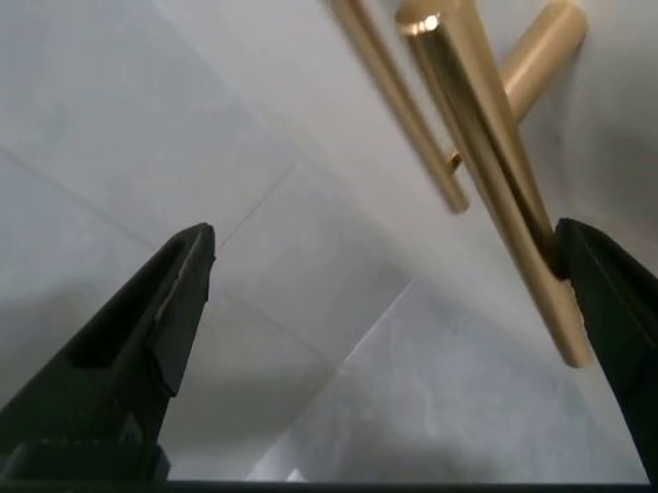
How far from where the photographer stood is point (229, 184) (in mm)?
554

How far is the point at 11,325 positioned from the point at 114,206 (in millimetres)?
180

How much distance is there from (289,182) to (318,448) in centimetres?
54.0

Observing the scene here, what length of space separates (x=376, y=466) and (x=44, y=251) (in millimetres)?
613

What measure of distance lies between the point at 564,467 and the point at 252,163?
586mm

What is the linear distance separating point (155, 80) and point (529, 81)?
400mm

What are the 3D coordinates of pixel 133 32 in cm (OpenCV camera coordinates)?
(-17.8, -19.7, 41.9)

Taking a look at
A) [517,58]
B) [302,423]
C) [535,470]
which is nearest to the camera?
[517,58]

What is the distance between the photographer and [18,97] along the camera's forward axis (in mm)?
399

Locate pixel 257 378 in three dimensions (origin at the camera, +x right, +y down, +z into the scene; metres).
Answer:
(-0.117, 0.218, 0.745)

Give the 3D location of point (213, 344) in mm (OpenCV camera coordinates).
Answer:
(-168, 144, 665)

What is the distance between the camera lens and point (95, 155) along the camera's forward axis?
1.525 ft

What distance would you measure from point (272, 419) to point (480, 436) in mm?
366

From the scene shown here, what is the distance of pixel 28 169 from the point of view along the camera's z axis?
44.4 cm

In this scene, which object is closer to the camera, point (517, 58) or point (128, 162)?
point (517, 58)

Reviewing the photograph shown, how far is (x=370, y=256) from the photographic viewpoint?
73.5 centimetres

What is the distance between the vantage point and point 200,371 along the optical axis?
68.5 cm

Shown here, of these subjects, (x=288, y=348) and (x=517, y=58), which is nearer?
(x=517, y=58)

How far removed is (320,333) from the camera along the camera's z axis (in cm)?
75.7

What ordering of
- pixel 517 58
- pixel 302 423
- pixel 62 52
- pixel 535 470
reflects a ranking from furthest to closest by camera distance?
pixel 302 423, pixel 535 470, pixel 62 52, pixel 517 58

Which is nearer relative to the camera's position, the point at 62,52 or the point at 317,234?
the point at 62,52

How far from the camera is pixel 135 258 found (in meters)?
0.543

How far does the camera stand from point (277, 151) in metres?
0.572
